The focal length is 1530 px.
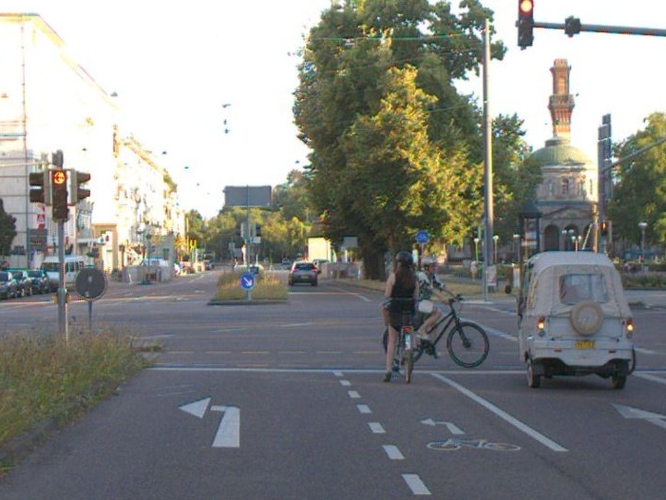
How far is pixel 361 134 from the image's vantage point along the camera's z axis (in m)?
79.5

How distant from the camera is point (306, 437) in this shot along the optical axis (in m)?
13.9

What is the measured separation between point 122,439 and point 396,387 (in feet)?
22.5

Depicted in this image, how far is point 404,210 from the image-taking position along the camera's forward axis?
79.9 meters

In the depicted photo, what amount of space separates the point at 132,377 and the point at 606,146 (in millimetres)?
44989

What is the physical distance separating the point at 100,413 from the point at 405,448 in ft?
13.2

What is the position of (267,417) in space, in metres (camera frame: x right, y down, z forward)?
(-0.67, 1.64, 15.71)

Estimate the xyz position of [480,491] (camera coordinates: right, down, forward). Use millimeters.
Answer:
(1024, 1603, 10686)

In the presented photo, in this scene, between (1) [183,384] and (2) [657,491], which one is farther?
(1) [183,384]

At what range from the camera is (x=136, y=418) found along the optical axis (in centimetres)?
1538

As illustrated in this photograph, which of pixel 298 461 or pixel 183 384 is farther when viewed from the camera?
pixel 183 384

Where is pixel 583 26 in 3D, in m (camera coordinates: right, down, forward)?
(4.40, -3.76, 27.31)

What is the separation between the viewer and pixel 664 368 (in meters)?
24.3

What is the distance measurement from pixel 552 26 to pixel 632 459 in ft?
51.1

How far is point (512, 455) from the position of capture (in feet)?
41.9

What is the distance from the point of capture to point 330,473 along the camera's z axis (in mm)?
11456

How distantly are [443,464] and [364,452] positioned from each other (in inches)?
37.0

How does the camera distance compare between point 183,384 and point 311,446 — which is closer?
point 311,446

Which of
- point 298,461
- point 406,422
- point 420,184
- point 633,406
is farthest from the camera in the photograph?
point 420,184

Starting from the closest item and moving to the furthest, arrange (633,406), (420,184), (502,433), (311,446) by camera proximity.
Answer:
(311,446) → (502,433) → (633,406) → (420,184)

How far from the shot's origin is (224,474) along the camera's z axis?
11340 millimetres

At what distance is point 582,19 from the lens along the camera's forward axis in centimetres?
2727

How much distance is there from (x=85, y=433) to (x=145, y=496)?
3.92 metres
